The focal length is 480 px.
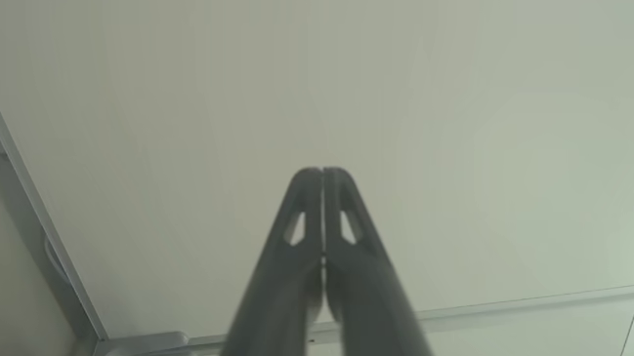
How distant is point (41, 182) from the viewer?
2.580 feet

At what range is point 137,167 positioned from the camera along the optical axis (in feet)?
2.527

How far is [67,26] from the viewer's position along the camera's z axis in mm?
623

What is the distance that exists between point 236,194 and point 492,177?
41.8cm

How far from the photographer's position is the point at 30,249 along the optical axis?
0.873 m

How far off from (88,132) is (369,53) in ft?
1.442

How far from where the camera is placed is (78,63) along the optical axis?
2.158 feet

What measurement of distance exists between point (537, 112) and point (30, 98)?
2.445ft

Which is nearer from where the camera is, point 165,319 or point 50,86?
point 50,86

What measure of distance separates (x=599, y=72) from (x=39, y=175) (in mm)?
866

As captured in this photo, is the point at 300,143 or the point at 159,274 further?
the point at 159,274

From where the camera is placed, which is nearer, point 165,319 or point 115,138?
point 115,138

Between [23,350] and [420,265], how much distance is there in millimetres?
697

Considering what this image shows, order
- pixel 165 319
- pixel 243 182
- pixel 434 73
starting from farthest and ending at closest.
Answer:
pixel 165 319 > pixel 243 182 > pixel 434 73

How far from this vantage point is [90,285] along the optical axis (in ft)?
3.076

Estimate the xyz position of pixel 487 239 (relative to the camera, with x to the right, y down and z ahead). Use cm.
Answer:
(30.0, 10.8, 85.7)

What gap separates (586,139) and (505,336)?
47.3 cm

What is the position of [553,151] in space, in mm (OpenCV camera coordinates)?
(367, -40, 737)

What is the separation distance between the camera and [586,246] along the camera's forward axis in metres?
0.861

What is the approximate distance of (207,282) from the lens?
940mm

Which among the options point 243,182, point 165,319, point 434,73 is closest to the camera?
point 434,73

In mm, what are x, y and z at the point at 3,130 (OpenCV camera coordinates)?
(-476, -72, 723)

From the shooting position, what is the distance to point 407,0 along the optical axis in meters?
0.596
